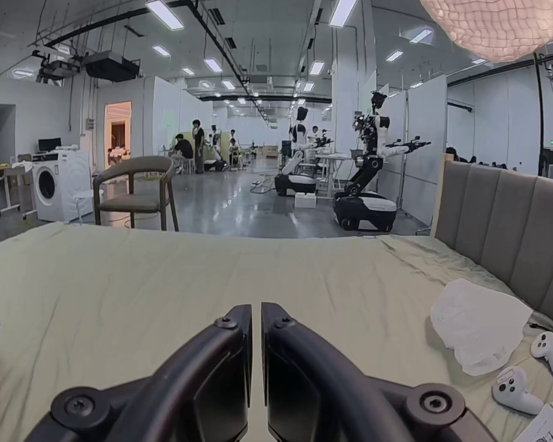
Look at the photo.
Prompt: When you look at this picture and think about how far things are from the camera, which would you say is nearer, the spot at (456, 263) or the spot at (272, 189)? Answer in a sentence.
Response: Between the spot at (272, 189) and the spot at (456, 263), the nearer to the camera turns out to be the spot at (456, 263).

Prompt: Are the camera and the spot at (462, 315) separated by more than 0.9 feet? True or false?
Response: true

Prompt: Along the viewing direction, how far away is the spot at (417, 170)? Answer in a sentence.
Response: The photo places the spot at (417, 170) at a depth of 9.2 feet.

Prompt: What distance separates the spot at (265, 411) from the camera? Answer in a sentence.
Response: Along the camera's viewing axis, the spot at (265, 411) is 1.0 feet out.

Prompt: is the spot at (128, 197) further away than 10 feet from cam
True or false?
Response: false

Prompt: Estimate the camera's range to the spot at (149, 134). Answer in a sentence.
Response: Measured from the camera, the spot at (149, 134) is 20.0 feet away.

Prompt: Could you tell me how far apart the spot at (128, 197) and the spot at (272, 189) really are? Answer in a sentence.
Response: Measured point to point, the spot at (128, 197) and the spot at (272, 189) are 10.8 feet apart.

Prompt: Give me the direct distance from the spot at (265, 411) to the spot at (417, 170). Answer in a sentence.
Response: Going straight from the spot at (265, 411) to the spot at (417, 170) covers 10.6 feet.

